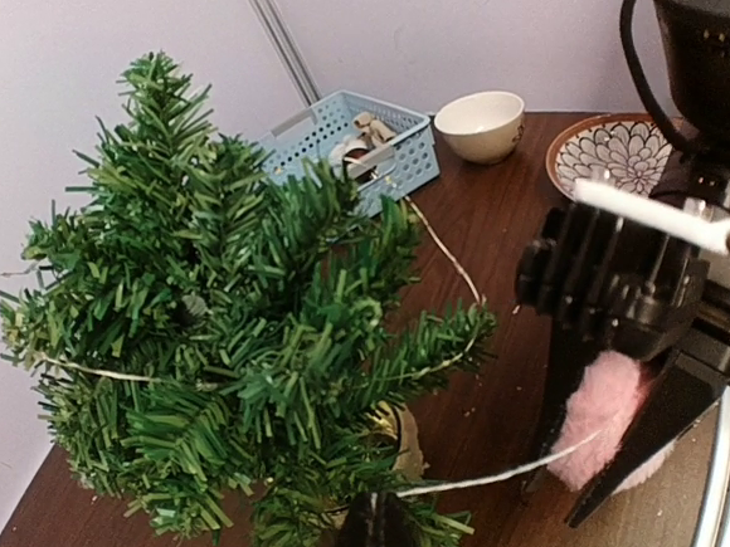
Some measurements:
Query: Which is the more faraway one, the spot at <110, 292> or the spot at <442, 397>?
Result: The spot at <442, 397>.
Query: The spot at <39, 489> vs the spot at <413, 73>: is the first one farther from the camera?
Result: No.
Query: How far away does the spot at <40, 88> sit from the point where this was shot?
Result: 44.9 centimeters.
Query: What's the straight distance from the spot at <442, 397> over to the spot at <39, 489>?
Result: 57.2 centimeters.
